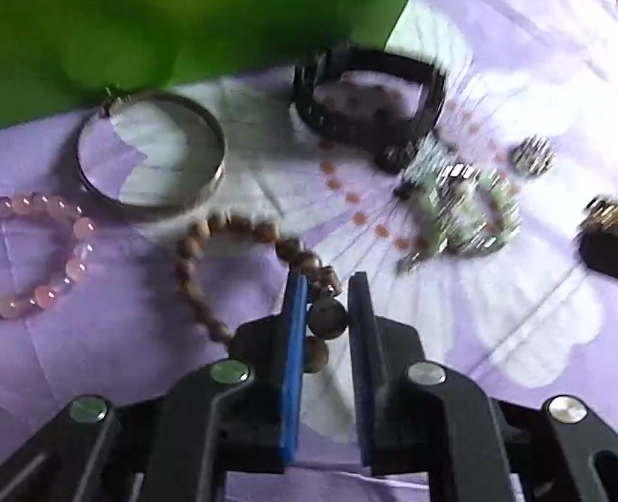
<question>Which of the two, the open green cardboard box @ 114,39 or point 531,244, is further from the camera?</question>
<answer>point 531,244</answer>
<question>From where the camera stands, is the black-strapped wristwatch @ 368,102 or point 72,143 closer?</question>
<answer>point 72,143</answer>
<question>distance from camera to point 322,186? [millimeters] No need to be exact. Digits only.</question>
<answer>185</answer>
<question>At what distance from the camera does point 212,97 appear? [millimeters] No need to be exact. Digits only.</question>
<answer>187</answer>
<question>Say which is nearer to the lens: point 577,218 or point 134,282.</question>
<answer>point 134,282</answer>
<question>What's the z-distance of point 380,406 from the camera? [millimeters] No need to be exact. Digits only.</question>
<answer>79</answer>
